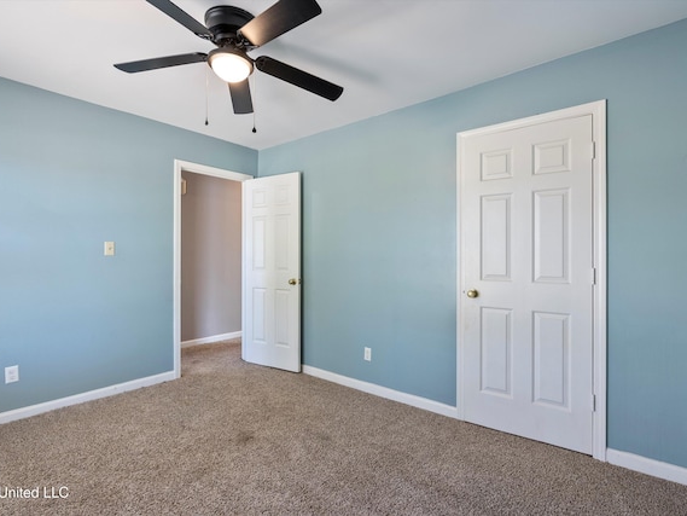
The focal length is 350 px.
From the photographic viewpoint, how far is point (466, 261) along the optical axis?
2556mm

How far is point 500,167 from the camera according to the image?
7.92 ft

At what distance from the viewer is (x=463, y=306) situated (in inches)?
101

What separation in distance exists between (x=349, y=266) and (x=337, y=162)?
3.31 feet

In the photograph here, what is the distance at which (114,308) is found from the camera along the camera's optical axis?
10.1ft

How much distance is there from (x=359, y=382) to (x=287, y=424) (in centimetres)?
88

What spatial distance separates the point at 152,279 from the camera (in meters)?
3.31

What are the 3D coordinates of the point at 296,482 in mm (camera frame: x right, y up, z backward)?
(-247, -1189, -1878)

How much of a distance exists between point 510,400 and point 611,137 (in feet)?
5.74

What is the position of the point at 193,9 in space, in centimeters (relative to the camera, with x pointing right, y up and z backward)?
(-75, 125, -180)

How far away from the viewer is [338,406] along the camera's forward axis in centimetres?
283

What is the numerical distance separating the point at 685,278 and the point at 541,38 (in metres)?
1.52

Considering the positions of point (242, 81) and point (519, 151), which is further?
point (519, 151)

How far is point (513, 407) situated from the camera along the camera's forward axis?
7.74 ft

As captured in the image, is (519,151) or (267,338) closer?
(519,151)

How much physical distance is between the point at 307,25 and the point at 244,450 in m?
2.47

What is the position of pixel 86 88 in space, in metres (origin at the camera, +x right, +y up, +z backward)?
(-1.91, 1.26, -2.67)

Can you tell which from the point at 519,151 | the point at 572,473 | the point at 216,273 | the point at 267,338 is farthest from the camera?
the point at 216,273

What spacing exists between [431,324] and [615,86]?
74.8 inches

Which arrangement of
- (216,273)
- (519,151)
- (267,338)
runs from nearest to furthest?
(519,151)
(267,338)
(216,273)

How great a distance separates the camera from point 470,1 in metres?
1.72

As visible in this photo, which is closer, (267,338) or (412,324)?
(412,324)

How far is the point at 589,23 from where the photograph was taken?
1.85 m
